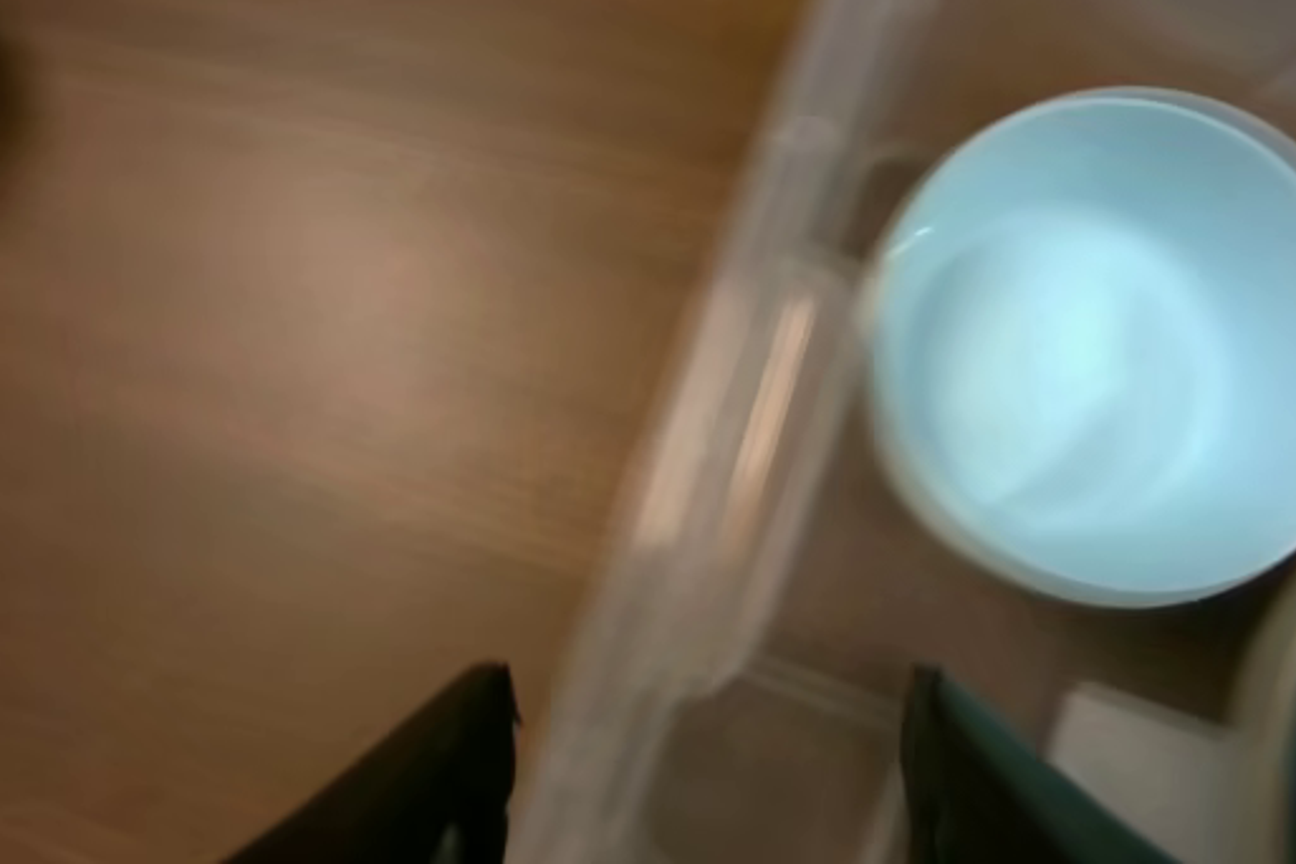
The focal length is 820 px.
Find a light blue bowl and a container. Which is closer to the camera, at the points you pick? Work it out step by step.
Light blue bowl: pixel (1135, 342), depth ≈ 23.0 cm
Container: pixel (776, 597), depth ≈ 25.4 cm
Comparison: 23.0 < 25.4
Answer: light blue bowl
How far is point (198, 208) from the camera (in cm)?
27.2
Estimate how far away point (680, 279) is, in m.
0.27
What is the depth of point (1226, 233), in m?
0.21
